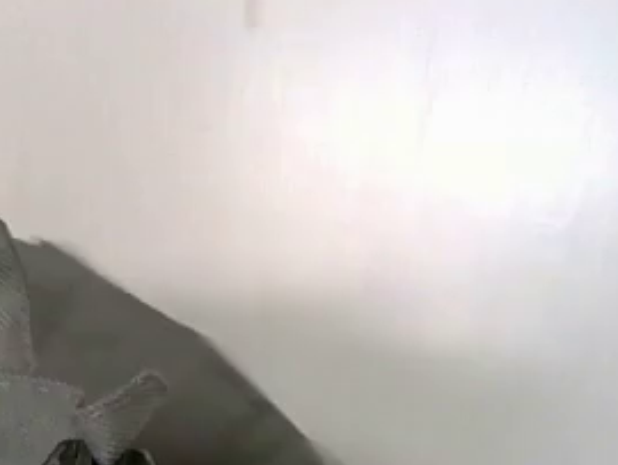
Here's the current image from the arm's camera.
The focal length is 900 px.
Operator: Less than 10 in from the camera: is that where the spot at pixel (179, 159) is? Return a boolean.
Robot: False
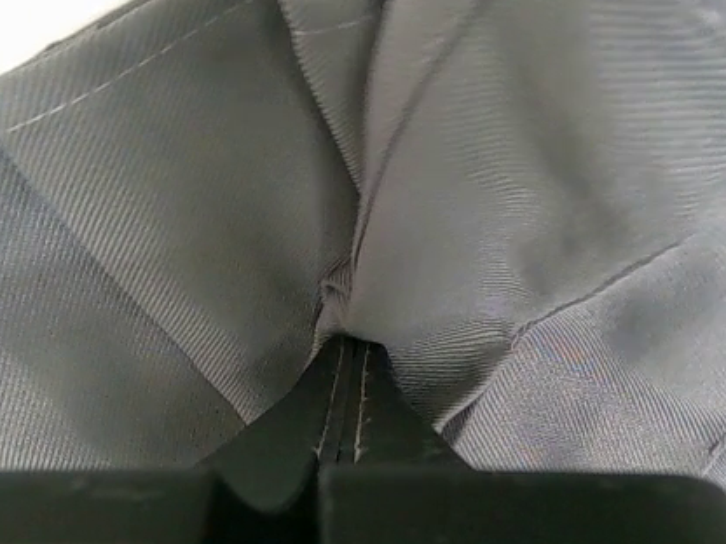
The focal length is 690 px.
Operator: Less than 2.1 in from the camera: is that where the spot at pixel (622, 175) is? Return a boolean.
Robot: False
